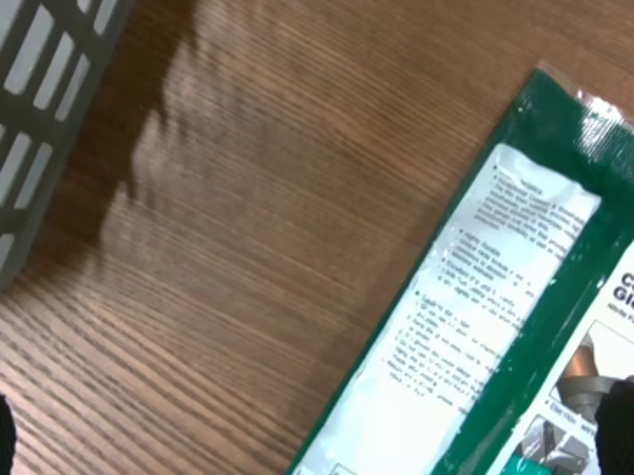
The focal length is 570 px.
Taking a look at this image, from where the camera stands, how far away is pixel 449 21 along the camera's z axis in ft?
0.865

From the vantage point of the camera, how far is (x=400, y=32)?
263 mm

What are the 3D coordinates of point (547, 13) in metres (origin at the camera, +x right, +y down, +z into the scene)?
(0.109, -0.107, 0.265)

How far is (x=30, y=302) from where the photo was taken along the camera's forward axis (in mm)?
256

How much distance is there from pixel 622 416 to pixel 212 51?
0.748 feet

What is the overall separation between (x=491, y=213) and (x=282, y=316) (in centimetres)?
10.4

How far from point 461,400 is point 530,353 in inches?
1.40

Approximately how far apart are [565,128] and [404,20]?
90mm

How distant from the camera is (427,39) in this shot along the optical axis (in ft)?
0.864

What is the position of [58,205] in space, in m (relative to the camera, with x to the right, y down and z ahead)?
(-0.119, -0.015, 0.258)

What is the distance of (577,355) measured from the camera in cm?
24.4

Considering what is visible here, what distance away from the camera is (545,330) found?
0.804 ft

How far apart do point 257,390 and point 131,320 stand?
0.213 ft

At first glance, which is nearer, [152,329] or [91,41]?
[91,41]

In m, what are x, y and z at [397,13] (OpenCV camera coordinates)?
(0.038, -0.106, 0.263)

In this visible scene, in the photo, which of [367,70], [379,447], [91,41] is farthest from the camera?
[367,70]

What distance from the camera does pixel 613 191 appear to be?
0.254m

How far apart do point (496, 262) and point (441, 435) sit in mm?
77

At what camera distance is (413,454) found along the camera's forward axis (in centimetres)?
24.1

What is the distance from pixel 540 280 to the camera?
24.7 centimetres

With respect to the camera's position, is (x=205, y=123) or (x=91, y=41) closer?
(x=91, y=41)

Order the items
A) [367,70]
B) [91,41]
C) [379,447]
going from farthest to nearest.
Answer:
1. [367,70]
2. [379,447]
3. [91,41]
